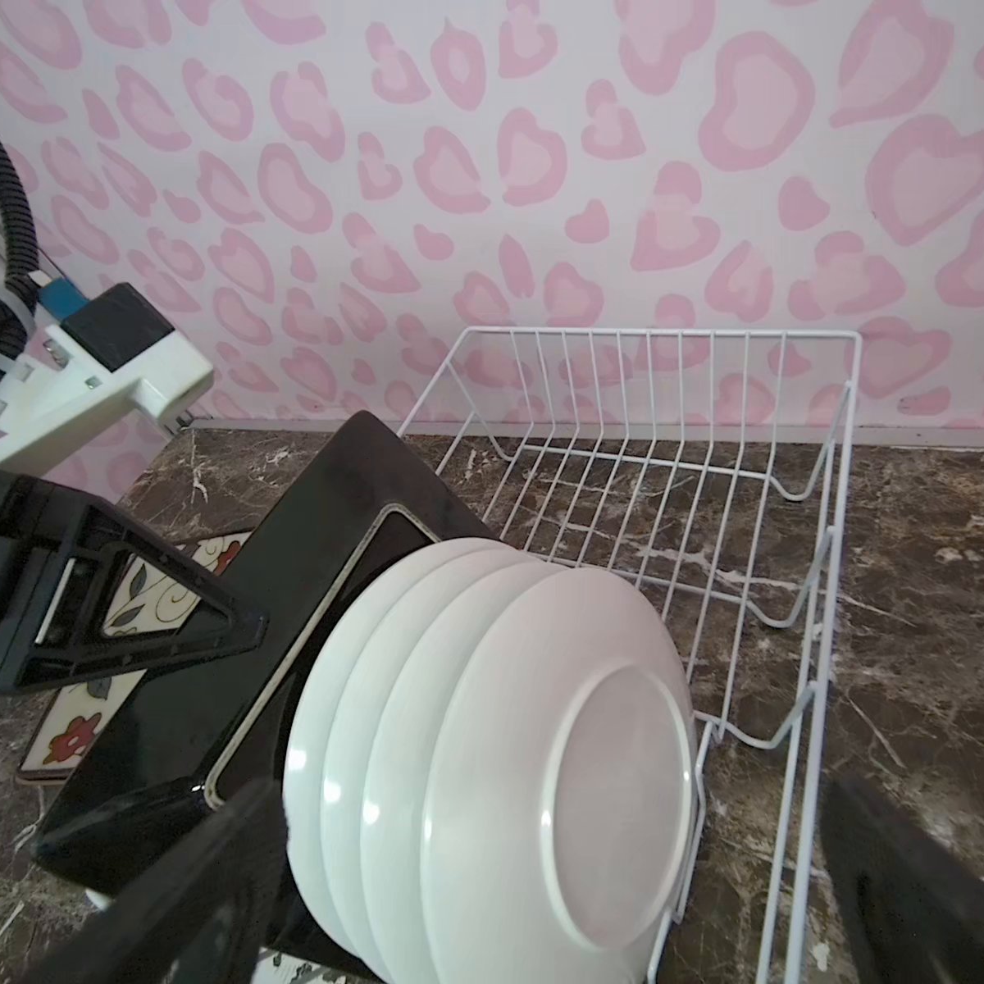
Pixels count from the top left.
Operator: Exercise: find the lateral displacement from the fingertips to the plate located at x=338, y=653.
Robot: left 0.095 m
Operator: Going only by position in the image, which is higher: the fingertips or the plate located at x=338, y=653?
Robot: the plate located at x=338, y=653
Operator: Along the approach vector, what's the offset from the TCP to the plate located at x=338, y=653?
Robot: about 0.125 m
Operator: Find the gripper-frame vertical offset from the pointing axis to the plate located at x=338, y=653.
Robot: down 0.080 m
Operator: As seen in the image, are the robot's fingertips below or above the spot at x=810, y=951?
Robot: above
